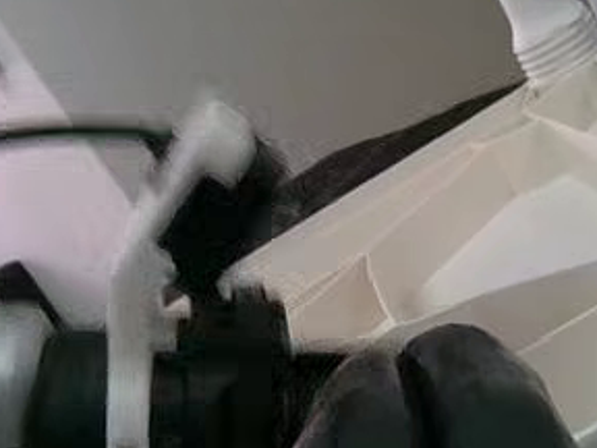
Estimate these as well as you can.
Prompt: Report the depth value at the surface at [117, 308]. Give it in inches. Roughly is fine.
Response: The surface at [117, 308] sits 9 inches from the camera.

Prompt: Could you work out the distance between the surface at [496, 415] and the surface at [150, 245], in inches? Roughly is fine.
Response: Between the surface at [496, 415] and the surface at [150, 245], the distance is 7 inches.

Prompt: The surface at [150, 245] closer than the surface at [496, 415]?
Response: No.

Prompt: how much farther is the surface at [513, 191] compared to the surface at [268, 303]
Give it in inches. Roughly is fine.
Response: Taking the surface at [268, 303] as the reference, the surface at [513, 191] is farther away by 7 inches.

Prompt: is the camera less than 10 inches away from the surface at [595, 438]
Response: Yes.

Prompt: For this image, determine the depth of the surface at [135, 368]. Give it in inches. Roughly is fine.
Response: The distance between the lens and the surface at [135, 368] is 9 inches.

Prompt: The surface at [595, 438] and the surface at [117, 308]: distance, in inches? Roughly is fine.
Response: The surface at [117, 308] lies at a distance from the surface at [595, 438] of about 5 inches.

